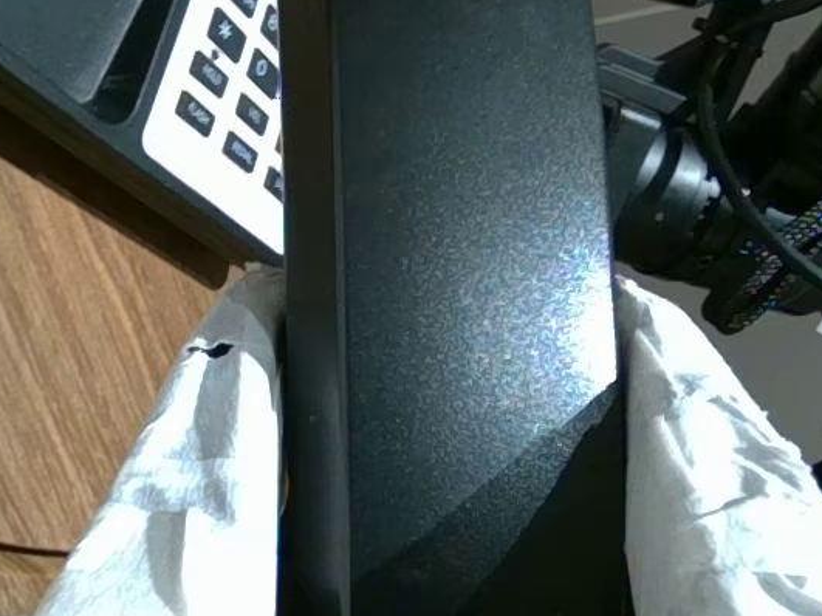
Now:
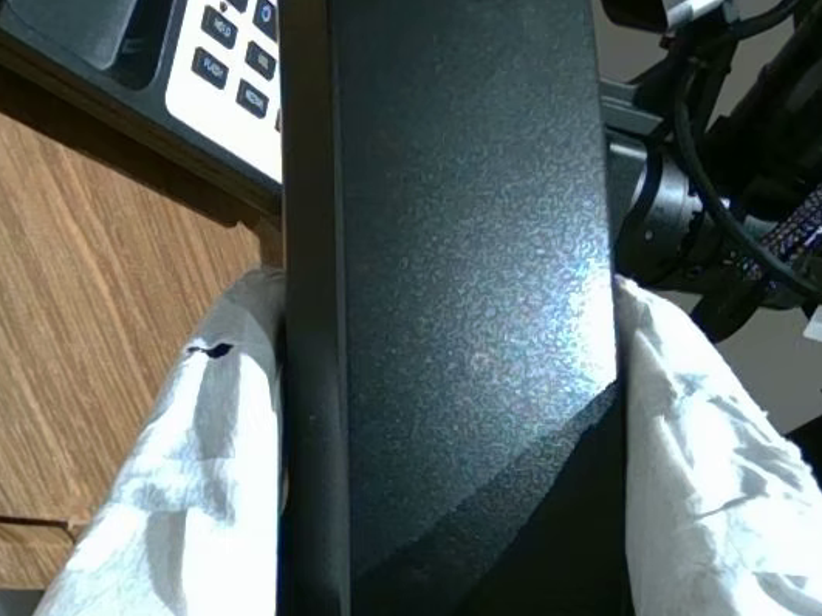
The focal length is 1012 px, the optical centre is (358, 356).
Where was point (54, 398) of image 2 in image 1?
[76, 431]
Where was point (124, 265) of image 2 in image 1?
[148, 302]
